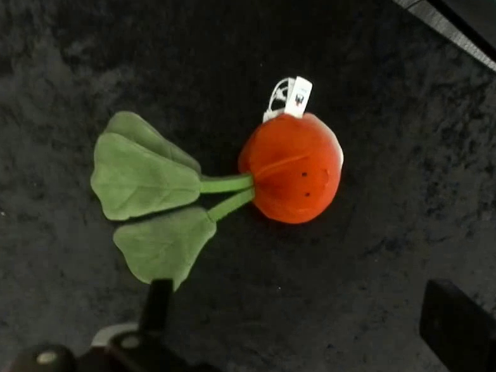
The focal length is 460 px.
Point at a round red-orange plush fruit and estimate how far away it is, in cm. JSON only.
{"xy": [290, 156], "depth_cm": 31.6}
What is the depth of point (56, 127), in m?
0.352
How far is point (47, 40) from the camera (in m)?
0.344
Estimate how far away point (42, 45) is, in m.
0.344
